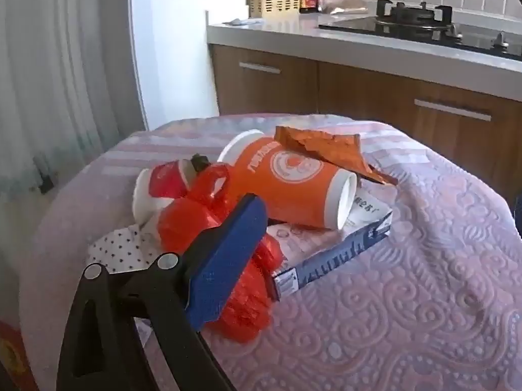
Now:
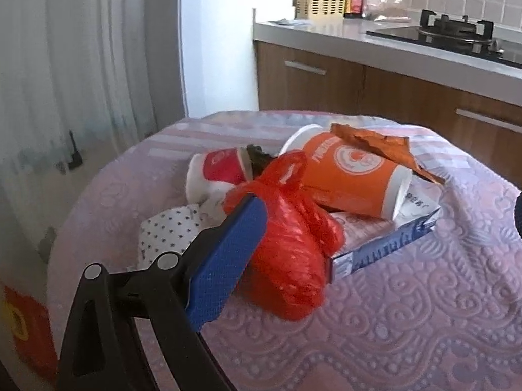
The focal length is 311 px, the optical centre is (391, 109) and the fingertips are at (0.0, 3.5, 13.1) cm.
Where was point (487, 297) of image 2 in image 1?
[450, 306]
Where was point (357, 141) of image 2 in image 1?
[297, 145]
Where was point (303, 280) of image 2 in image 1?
[240, 303]
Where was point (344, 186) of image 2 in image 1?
[283, 196]
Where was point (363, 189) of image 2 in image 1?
[302, 198]
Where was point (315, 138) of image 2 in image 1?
[251, 146]
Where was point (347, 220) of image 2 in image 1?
[291, 232]
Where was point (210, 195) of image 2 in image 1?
[155, 213]
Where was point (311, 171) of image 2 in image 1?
[242, 184]
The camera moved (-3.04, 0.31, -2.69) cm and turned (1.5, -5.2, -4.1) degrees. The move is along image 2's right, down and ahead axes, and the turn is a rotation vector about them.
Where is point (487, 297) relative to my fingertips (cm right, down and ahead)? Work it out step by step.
Same point in image 1: (450, 306)
Lens distortion: large, but it mostly cancels out here
With the camera's turn undone = (450, 306) rotated by (-1.5, 5.2, 4.1) degrees = (466, 327)
Shift in y = 327 − 297 = 30 px
Pixels from centre = 327 − 109 = 218 px
Depth = (focal length × move down − pixels from centre × move ahead) / shift = (311 × 0.31 − 218 × (-2.69)) / 30 = (96.41 − (-586.42)) / 30 = 682.83 / 30 = 22.8 cm
Right of the camera ≈ 8.4 cm
Down from the camera ≈ 16.6 cm
Offset = (right, down, depth) − fingertips = (8.4, 16.6, 22.8) − (0.0, 3.5, 13.1) = (8.4, 13.1, 9.7) cm
Would closing now pinch that exact spot? no
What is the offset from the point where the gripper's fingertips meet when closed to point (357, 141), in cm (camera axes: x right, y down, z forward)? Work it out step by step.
Same point in image 1: (297, 145)
Lens distortion: too large to triangulate
Estimated depth ≈ 31.3 cm
Right of the camera = (x − centre x) × depth / focal length = (357 − 391) × 31.3 / 311 = -3.4 cm
Down from the camera = (y − centre y) × depth / focal length = (141 − 109) × 31.3 / 311 = 3.2 cm
Offset = (right, down, depth) − fingertips = (-3.4, 3.2, 31.3) − (0.0, 3.5, 13.1) = (-3.4, -0.3, 18.2) cm
Would closing now pinch that exact spot? no
